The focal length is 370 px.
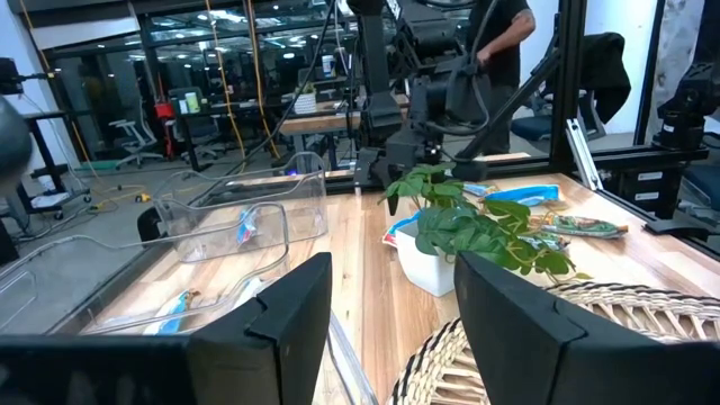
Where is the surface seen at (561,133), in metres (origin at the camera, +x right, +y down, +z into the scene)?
(0.399, -0.147, 0.726)

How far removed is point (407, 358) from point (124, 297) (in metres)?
0.389

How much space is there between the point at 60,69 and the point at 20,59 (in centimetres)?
41.4

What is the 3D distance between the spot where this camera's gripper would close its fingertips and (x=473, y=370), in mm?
238

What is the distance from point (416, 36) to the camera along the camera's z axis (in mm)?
480

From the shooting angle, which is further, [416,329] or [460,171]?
[460,171]

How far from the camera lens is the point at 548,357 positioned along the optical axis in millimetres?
61

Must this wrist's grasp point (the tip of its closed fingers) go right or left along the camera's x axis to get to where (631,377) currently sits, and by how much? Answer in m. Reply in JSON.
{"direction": "right", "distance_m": 0.023}

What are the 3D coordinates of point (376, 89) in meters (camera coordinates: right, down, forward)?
(0.025, -0.221, 0.687)

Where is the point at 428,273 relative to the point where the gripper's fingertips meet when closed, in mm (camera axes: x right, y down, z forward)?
(62, 56, 294)

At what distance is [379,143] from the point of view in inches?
27.56

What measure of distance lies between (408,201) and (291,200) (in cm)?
22.9

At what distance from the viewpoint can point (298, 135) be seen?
6.581ft

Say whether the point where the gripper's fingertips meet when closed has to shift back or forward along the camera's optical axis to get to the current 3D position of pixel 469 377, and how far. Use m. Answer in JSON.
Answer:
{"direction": "forward", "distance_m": 0.185}

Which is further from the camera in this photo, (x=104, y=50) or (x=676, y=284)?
(x=104, y=50)

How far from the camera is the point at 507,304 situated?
0.074 meters

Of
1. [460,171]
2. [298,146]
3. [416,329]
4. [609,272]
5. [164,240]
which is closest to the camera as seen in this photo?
[416,329]

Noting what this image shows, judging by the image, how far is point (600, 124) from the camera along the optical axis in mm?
2140

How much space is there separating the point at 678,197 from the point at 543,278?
2.112ft

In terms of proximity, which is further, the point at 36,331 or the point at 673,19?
the point at 673,19

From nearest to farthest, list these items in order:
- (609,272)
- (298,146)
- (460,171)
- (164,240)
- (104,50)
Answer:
(609,272), (460,171), (164,240), (298,146), (104,50)

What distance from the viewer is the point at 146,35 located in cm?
385.6

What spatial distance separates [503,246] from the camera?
0.331 meters

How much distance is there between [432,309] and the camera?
0.388 metres

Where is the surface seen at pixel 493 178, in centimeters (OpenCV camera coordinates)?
(27.8, -6.0, 77.7)

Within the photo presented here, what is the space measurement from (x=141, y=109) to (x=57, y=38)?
959 millimetres

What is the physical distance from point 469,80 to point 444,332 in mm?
296
